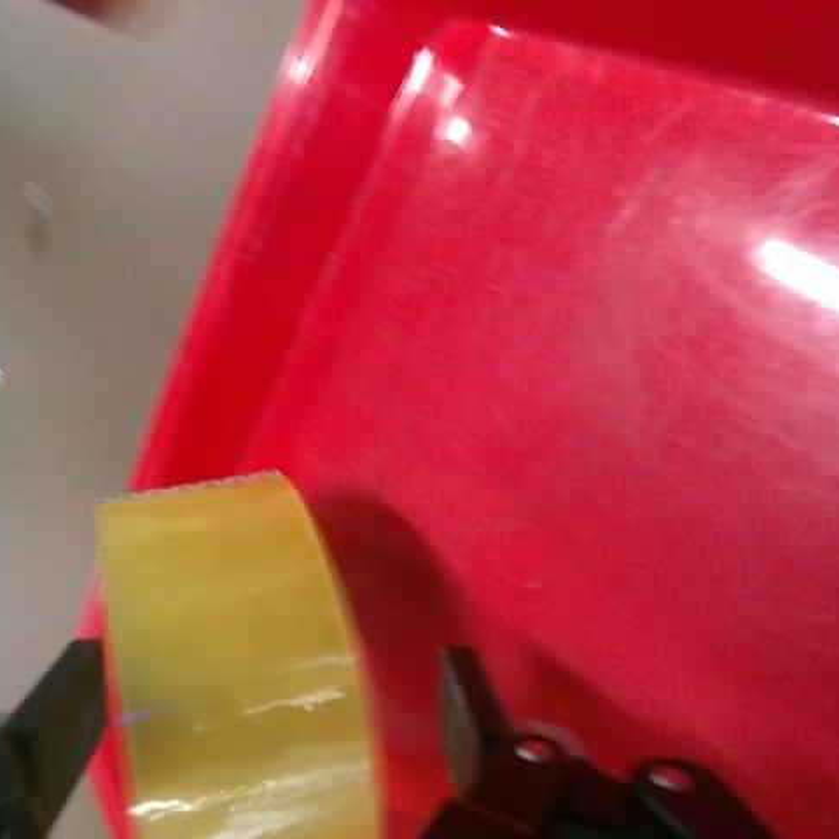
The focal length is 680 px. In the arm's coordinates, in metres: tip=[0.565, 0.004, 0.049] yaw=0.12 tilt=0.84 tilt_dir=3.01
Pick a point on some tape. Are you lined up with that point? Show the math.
Tape: at (233, 665)
Spot straight below the gripper: (409, 632)
Offset right in the image ≈ 0.024 m, ignoring height (the point only appears left of the landing spot because of the viewpoint)
Offset up in the image ≈ 0.011 m, ignoring height (the point only appears below the landing spot because of the viewpoint)
Image right, in the arm's axes = (cos(yaw), sin(yaw)) = (cos(0.12), sin(0.12)) = (0.993, 0.120)
Image up, in the arm's axes = (-sin(yaw), cos(yaw)) = (-0.120, 0.993)
Move = offset right · image right + offset up · image up = 0.024 · (0.993, 0.120) + 0.011 · (-0.120, 0.993) = (0.023, 0.014) m
Target = tip + move = (0.565, 0.004) + (0.023, 0.014) = (0.588, 0.018) m
Distance to move = √(0.023² + 0.014²) = 0.027 m
Lined up (within 0.02 m)? 0.027 ≥ 0.02, so no
